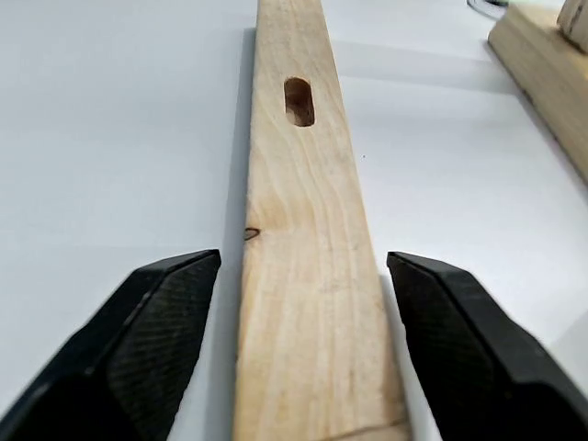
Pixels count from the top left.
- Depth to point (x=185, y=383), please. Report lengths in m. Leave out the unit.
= 0.078
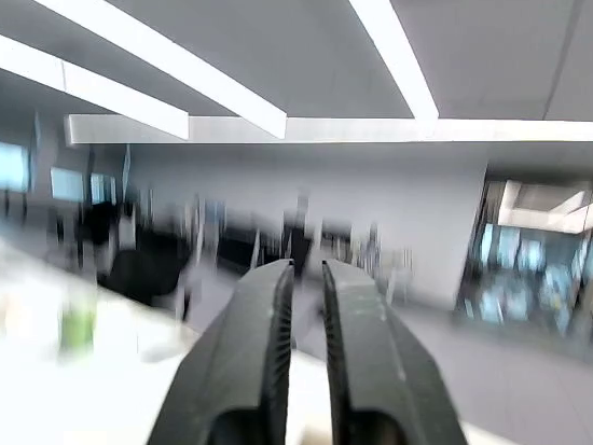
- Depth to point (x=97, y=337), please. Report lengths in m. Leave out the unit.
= 0.905
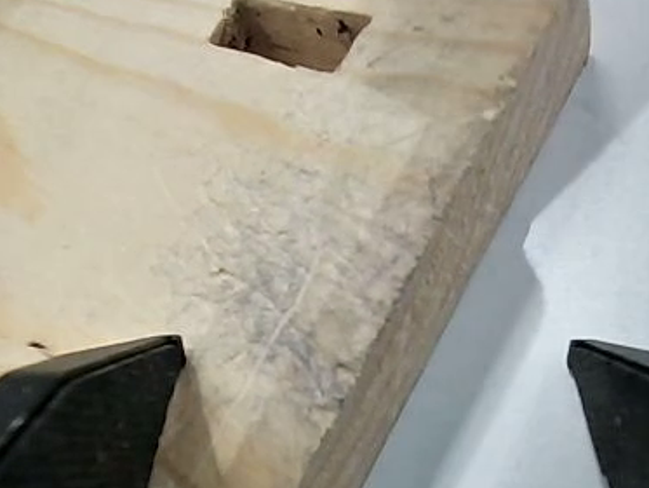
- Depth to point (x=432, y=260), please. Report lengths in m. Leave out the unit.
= 0.090
